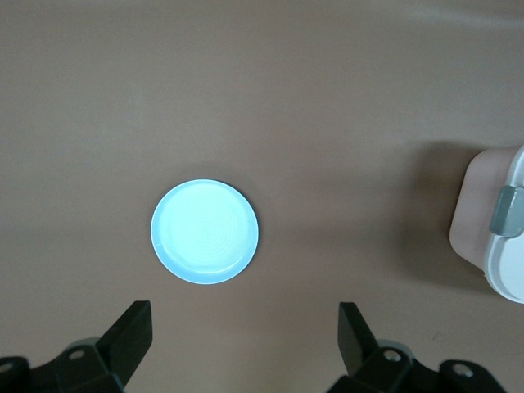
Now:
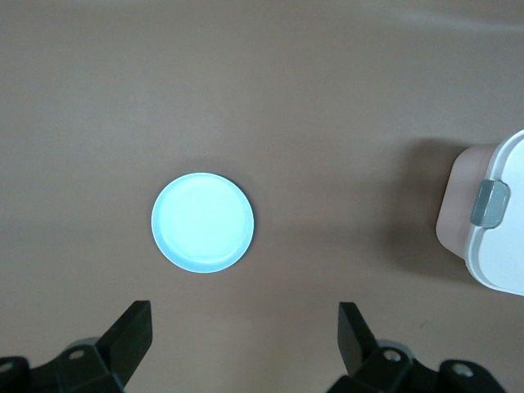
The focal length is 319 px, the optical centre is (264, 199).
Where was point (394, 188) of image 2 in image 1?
[405, 193]
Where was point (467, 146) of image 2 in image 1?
[482, 149]
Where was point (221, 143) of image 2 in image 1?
[223, 148]
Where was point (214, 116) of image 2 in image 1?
[215, 120]
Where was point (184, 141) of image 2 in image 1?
[184, 146]
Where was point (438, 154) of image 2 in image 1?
[451, 157]
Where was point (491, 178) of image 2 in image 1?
[512, 184]
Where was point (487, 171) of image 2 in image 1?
[507, 177]
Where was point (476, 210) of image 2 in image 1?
[496, 218]
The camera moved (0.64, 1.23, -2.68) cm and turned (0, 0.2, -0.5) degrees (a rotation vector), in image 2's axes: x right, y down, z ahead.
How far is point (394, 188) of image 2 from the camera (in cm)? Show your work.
Same point in image 1: (405, 193)
Lens distortion: small
Without the rotation = (405, 193) rotated by (0, -0.2, 0.5) degrees = (404, 194)
Parallax in x = 404 - 394 = 10 px
Pixels from centre = 404 - 264 = 140 px
Depth = (focal length * move right - pixels from centre * move ahead) / parallax = (319 * 0.64 - 140 * (-2.68)) / 10 = (204.16 - (-375.2)) / 10 = 579.36 / 10 = 57.9 cm
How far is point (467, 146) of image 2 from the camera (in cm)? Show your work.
Same point in image 1: (482, 149)
Lens distortion: small
Without the rotation = (482, 149) rotated by (0, -0.2, 0.5) degrees = (481, 151)
Parallax in x = 481 - 467 = 14 px
Pixels from centre = 481 - 264 = 217 px
Depth = (focal length * move right - pixels from centre * move ahead) / parallax = (319 * 0.64 - 217 * (-2.68)) / 14 = (204.16 - (-581.56)) / 14 = 785.72 / 14 = 56.1 cm
